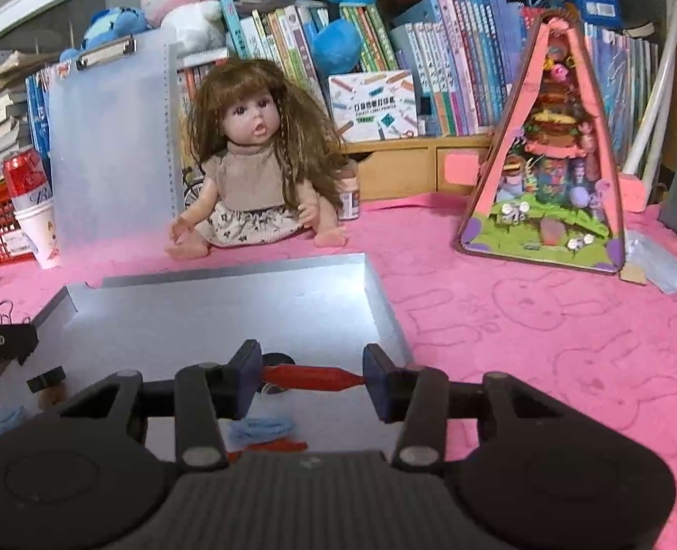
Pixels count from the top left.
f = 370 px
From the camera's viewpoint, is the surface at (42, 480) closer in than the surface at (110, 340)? Yes.
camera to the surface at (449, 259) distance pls 37 cm, roughly.
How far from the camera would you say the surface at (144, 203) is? About 43 cm.
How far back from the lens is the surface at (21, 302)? 35 cm or so.
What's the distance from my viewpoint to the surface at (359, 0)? Its depth is about 47 cm.
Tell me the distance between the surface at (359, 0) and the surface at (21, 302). Looks like 66 cm.
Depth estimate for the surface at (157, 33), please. The depth is 38 cm.
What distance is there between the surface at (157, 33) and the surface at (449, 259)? I'd say 47 cm.
